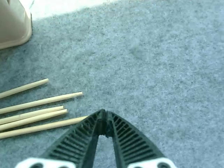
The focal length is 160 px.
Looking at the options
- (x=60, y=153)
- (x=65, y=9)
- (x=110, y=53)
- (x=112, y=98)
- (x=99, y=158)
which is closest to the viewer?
(x=60, y=153)

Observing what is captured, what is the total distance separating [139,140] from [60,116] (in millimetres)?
106

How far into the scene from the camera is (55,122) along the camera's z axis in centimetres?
16.1

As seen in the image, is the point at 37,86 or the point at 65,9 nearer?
the point at 37,86

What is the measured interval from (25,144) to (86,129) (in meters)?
0.096

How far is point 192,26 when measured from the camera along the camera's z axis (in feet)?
0.695

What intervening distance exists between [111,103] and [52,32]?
0.132 meters

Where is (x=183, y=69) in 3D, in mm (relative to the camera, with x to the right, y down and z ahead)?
(79, -17, 185)

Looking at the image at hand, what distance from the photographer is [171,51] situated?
0.197 m

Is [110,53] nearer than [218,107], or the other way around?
[218,107]

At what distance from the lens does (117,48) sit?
20.3 cm

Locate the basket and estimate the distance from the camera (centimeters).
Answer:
(14,24), 19.1 centimeters

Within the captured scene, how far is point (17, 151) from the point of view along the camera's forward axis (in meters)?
0.156

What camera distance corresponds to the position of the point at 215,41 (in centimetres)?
20.0

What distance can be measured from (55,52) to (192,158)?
0.194m

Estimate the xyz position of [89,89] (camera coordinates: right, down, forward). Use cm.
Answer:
(-3.0, 0.6, 18.0)

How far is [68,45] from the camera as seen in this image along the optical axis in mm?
207

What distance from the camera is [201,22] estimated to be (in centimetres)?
21.4
